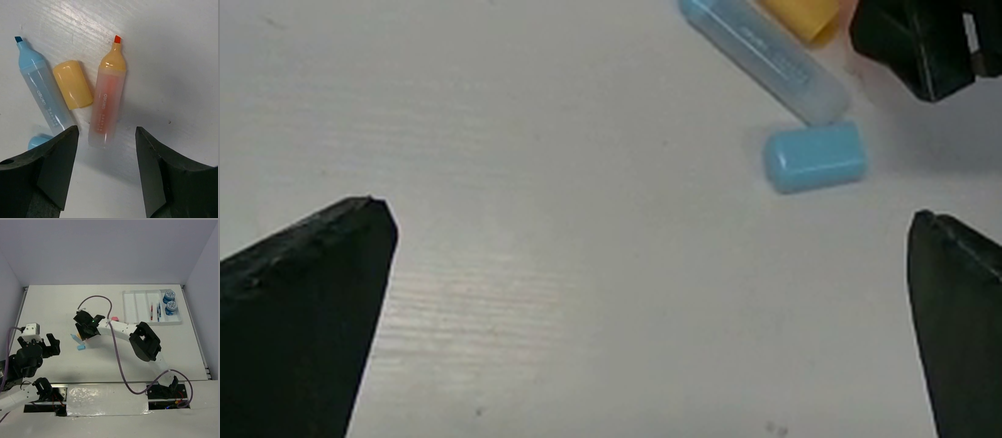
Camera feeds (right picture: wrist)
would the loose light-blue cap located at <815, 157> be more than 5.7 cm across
No.
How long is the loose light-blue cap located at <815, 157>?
It comes to about 4.4 cm.
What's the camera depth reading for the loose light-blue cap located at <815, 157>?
I'd estimate 40.3 cm.
